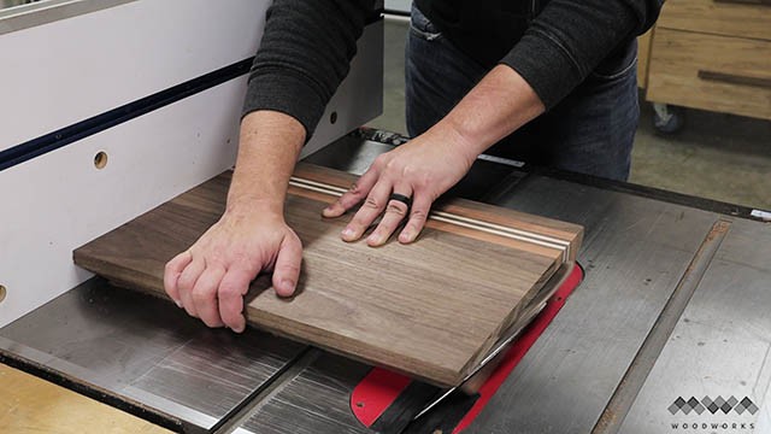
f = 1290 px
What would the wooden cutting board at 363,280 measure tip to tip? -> 0.48m
